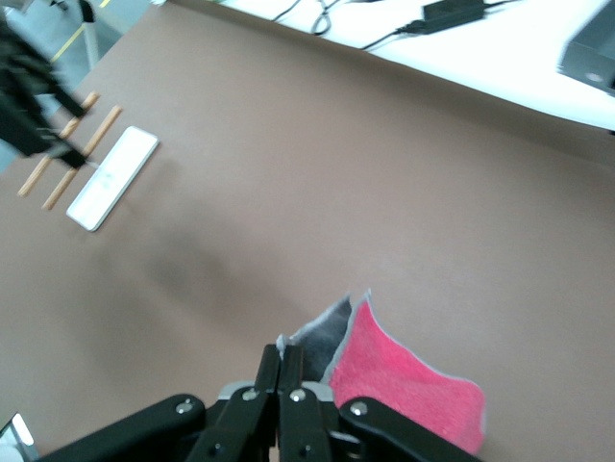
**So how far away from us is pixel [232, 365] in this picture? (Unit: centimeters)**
About 57.5 cm

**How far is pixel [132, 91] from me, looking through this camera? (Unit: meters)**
About 0.929 m

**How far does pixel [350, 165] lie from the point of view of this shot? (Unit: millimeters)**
About 644 mm

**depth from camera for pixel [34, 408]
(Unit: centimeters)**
About 66.4 cm

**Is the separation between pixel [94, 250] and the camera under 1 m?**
Yes

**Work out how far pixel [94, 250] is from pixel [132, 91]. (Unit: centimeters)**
About 42.5 cm

